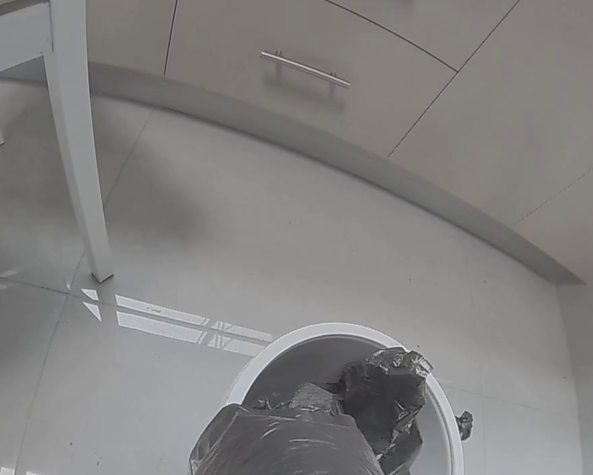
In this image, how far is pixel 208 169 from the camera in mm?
682

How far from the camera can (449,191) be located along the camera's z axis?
2.543 feet

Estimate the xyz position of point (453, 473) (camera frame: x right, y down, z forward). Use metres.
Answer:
(0.150, 0.201, 0.253)

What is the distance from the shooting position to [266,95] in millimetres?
649

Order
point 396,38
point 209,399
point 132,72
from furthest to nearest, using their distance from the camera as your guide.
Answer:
point 132,72 > point 396,38 > point 209,399

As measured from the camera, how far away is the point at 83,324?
0.424 m

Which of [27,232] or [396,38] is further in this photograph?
[396,38]

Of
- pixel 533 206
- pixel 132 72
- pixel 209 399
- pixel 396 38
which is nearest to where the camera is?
pixel 209 399

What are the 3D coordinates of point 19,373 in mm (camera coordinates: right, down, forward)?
(-366, 155, 351)

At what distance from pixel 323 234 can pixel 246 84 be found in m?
0.312

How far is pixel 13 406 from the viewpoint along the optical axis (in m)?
0.322

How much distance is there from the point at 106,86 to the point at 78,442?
68.8 cm

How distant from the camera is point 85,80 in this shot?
0.809 feet

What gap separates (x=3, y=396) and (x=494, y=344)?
952 millimetres

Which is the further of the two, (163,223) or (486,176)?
(486,176)

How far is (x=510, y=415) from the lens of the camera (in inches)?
25.57

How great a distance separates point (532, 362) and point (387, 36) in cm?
80.9

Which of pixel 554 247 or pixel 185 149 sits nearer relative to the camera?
pixel 185 149

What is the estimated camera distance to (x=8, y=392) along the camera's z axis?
1.082 feet

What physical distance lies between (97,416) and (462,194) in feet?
2.684

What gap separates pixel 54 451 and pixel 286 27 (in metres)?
0.695

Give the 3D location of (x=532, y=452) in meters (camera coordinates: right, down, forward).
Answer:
(0.571, 0.451, 0.623)

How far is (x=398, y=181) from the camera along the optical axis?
2.749ft
